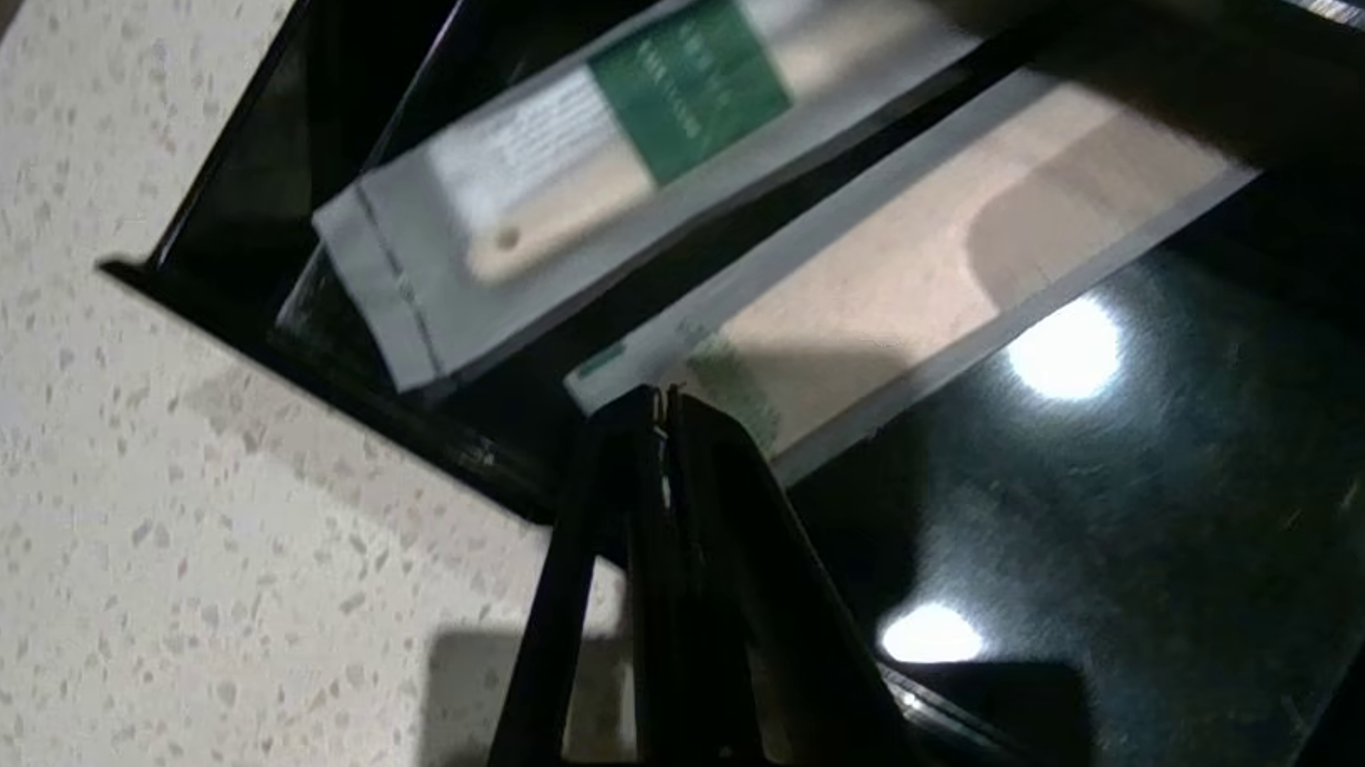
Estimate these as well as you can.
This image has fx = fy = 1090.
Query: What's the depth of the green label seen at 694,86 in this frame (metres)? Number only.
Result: 0.188
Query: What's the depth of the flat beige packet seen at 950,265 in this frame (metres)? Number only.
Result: 0.184
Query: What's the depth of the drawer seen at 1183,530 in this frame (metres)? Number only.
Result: 0.187
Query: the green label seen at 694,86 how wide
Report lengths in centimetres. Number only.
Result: 2.8
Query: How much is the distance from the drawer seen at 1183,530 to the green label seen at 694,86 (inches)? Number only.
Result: 4.5
